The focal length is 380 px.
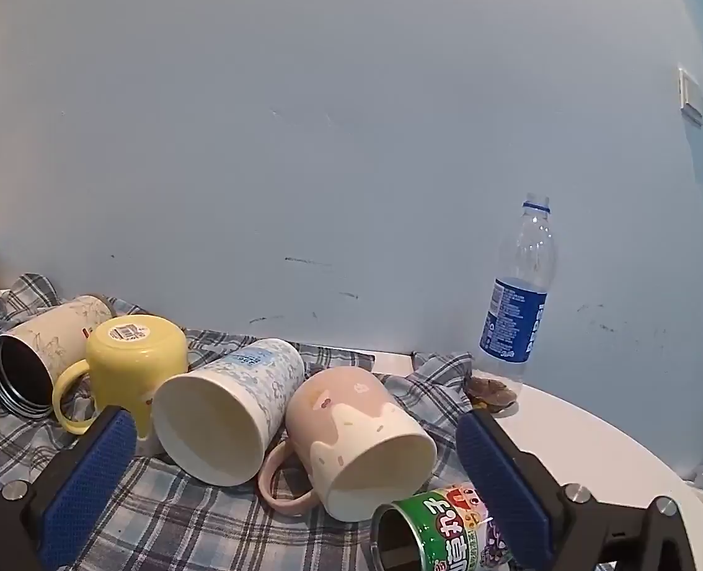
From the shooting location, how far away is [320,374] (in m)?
0.270

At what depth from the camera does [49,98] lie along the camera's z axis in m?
0.364

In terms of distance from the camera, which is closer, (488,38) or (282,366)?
(282,366)

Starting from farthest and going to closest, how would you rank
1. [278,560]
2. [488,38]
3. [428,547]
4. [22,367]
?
[488,38] > [22,367] > [278,560] > [428,547]

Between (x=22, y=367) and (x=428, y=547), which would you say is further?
(x=22, y=367)

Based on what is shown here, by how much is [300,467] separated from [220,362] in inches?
4.09

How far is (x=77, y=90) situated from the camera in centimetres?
37.0

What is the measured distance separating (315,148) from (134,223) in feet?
0.830

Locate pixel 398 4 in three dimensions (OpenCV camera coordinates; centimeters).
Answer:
(7.6, -35.7, 38.7)

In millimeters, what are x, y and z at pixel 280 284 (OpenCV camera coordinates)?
(-90, -1, 477)

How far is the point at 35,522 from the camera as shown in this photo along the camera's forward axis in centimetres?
4.4

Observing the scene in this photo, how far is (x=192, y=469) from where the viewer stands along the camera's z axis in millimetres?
234

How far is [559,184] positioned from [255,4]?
0.469 meters

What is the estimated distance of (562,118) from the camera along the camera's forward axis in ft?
1.467

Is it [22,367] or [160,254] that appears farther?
[160,254]

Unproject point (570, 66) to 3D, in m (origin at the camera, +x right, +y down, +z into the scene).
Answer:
(0.336, -0.319, 0.426)

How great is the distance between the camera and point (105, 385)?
0.733 ft

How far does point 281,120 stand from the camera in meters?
0.421

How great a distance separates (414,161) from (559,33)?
1.079 ft

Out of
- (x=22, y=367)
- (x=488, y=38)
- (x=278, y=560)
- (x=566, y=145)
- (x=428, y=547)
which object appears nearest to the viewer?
(x=428, y=547)

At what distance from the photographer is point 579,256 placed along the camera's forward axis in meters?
0.507

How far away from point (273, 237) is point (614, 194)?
52.4 centimetres

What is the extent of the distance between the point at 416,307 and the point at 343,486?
1.055ft
